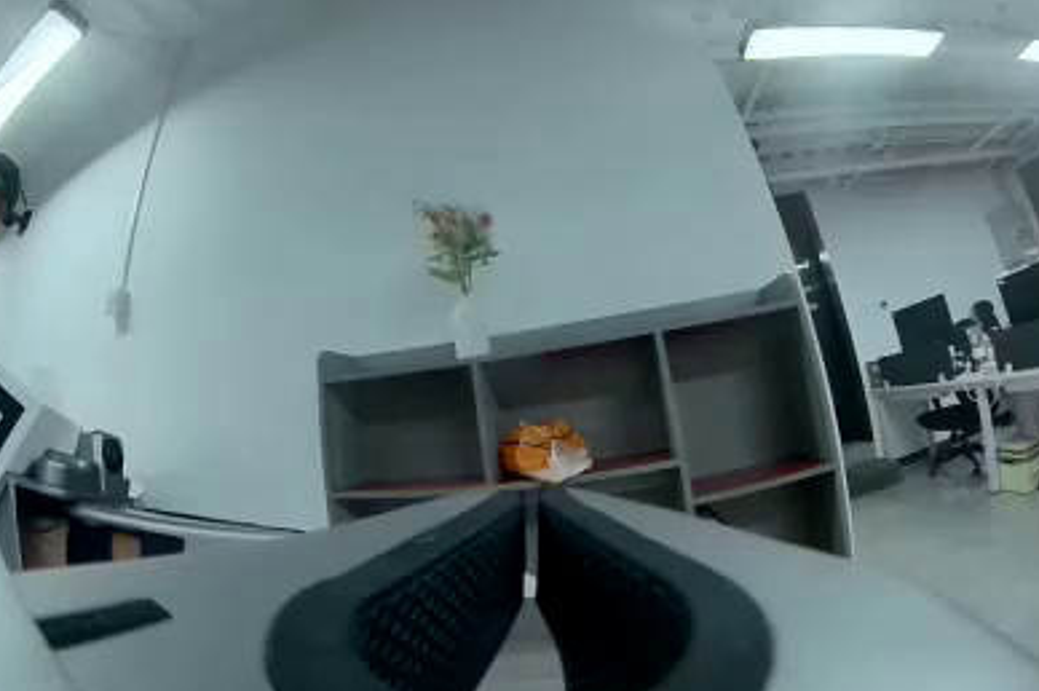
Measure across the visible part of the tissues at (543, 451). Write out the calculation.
Actual size ≈ 14.3 cm
Opposite edges: (502, 451), (587, 451)
Size in pixels = 587 - 502 = 85 px
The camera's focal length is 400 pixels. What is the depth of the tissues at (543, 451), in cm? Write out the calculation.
Depth = focal length * actual size / size in pixels = 400 * 14.3 / 85 = 67.3 cm
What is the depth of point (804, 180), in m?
3.39
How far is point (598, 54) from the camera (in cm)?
98.3
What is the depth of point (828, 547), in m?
0.56
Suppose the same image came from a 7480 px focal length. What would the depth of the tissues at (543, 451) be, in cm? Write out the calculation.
Depth = focal length * actual size / size in pixels = 7480 * 14.3 / 85 = 1258.4 cm
